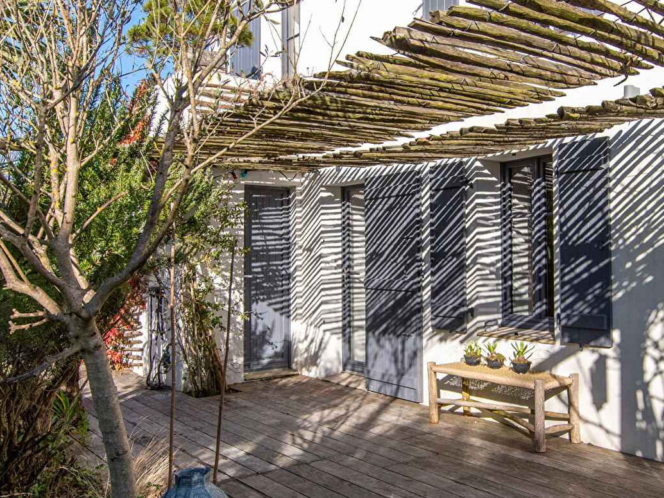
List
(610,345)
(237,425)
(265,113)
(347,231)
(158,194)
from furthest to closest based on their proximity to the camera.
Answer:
(347,231)
(237,425)
(610,345)
(265,113)
(158,194)

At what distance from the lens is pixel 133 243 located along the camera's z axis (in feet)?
13.4

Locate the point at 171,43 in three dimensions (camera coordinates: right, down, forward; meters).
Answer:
(-0.65, -0.84, 2.70)

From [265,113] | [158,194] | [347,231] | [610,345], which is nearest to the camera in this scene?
[158,194]

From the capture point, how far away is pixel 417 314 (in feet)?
21.3

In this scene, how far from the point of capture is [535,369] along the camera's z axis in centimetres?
534

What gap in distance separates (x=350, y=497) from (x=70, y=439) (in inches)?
66.3

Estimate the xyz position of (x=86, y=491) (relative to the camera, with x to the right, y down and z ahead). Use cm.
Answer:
(-137, 137, 379)

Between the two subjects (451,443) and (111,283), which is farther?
(451,443)

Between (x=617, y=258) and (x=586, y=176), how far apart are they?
694 millimetres

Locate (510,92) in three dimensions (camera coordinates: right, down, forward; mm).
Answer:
(1007, -879, 3551)

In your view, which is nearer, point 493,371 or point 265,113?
point 265,113

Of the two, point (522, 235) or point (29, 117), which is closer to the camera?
point (29, 117)

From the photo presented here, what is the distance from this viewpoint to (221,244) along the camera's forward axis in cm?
686

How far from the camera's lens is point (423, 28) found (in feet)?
8.72

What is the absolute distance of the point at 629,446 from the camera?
15.3 feet

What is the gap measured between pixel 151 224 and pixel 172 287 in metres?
1.29

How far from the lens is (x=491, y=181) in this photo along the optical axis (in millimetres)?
5996

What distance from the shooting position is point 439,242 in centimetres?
619

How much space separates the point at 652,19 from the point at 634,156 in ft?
7.42

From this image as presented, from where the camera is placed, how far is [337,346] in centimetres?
799

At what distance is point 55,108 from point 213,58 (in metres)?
0.61

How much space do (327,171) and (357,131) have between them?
3.28m
